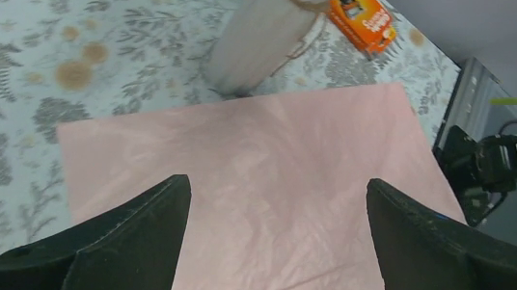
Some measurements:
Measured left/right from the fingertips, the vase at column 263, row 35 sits 1.8cm left.
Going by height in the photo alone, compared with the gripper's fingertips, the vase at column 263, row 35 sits higher.
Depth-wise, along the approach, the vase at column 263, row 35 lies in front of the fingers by 26.7cm.
